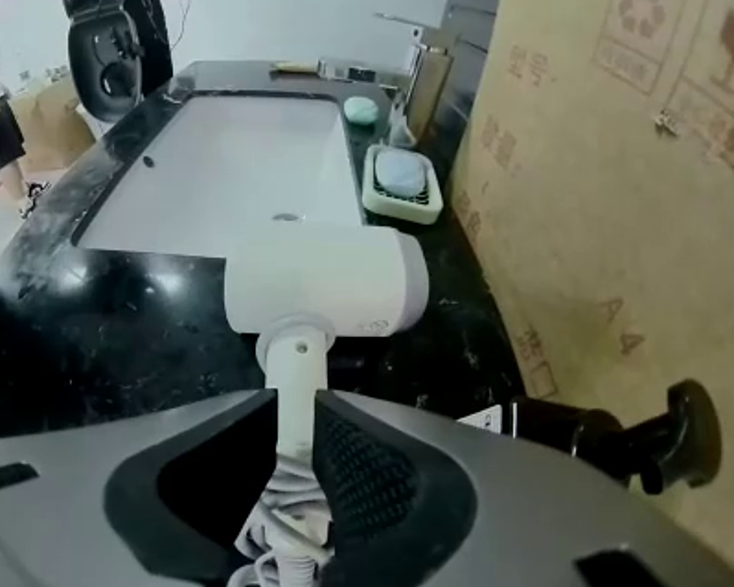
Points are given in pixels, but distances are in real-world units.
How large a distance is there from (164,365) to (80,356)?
0.229 ft

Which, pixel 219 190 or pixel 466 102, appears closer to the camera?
pixel 219 190

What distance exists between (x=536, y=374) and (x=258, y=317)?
22.8 cm

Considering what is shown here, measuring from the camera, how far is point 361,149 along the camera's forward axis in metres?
0.368

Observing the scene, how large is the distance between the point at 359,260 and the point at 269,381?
0.083m

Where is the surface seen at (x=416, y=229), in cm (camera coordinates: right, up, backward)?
(5.5, 6.9, -30.1)

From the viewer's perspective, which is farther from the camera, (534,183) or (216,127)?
(216,127)

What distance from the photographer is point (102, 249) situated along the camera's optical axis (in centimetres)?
17.8

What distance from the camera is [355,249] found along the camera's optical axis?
159mm

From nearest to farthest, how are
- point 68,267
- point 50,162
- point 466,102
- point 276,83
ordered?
point 68,267 < point 276,83 < point 466,102 < point 50,162

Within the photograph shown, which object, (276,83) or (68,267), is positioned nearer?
(68,267)

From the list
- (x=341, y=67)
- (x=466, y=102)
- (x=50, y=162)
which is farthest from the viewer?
(x=50, y=162)

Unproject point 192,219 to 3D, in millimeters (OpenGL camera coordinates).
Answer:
(-184, 77, -250)

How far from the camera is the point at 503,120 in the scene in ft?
0.773

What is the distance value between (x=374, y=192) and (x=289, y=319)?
199 mm

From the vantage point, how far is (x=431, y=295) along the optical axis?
0.253m

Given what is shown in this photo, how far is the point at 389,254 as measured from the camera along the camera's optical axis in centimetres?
16.4

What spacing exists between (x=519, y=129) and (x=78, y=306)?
0.403 metres

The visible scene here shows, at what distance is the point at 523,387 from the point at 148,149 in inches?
20.81

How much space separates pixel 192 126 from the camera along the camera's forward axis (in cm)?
35.0

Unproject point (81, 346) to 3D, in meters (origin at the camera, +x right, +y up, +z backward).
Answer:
(-0.200, -0.046, -0.135)

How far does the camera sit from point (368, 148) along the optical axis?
37.5 cm

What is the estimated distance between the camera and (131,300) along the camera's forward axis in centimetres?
16.6
